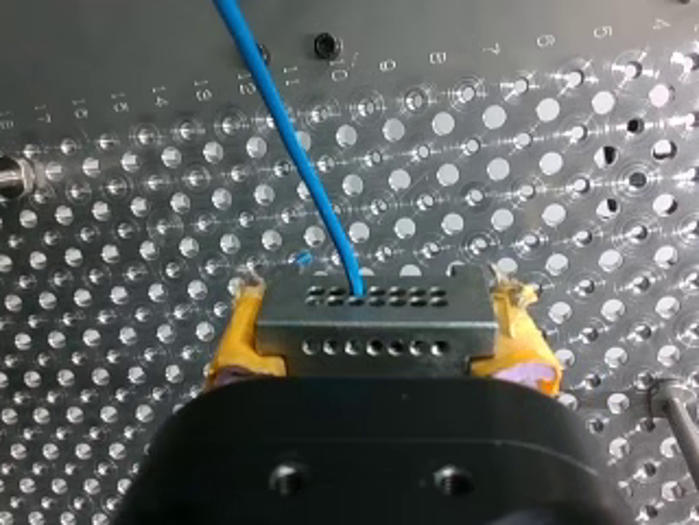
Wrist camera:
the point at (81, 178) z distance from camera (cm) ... 31.0
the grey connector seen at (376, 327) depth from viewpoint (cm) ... 11.7
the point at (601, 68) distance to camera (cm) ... 24.3
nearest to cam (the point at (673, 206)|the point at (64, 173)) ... point at (673, 206)
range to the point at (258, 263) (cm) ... 29.7
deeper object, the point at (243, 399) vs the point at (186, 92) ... point at (186, 92)
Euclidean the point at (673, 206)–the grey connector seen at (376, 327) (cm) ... 18.0
